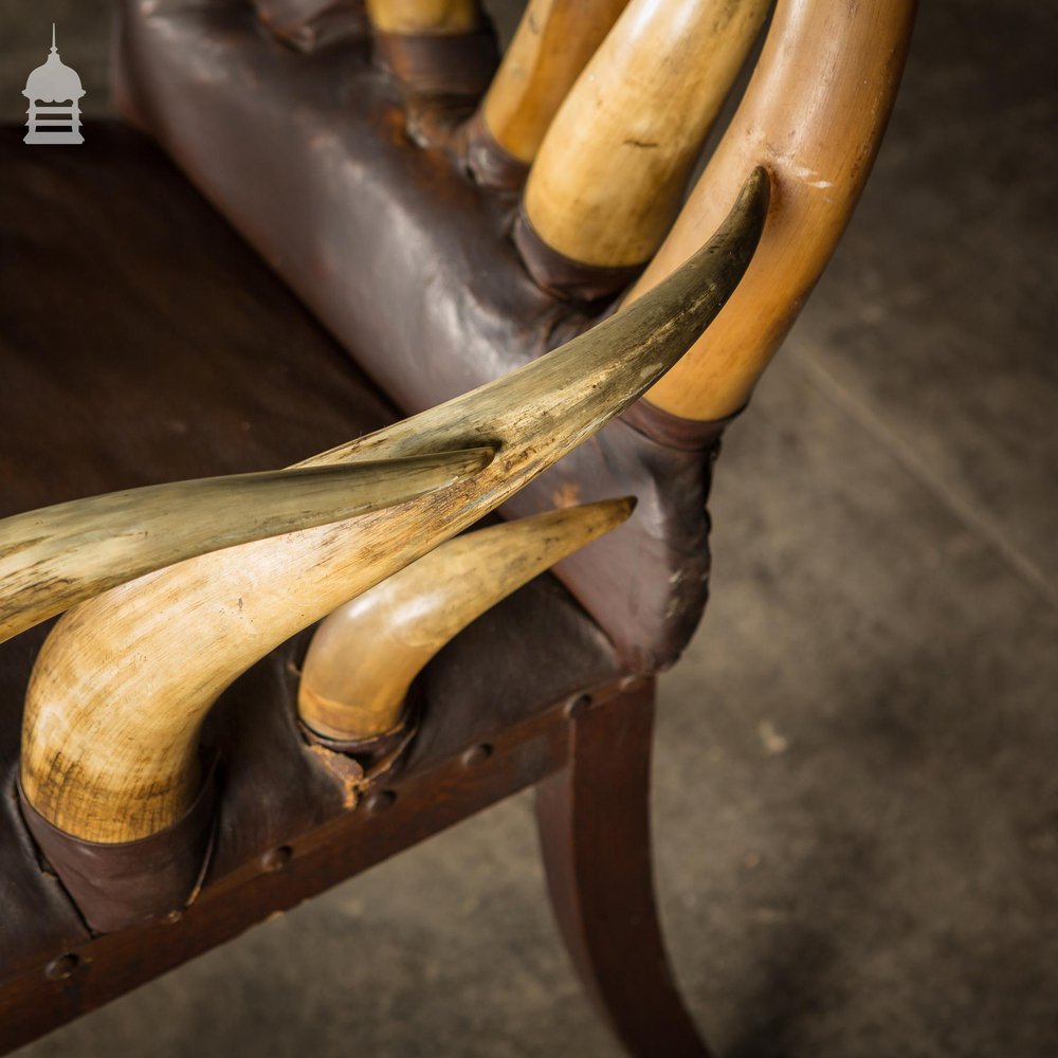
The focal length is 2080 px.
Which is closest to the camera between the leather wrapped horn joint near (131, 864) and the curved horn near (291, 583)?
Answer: curved horn
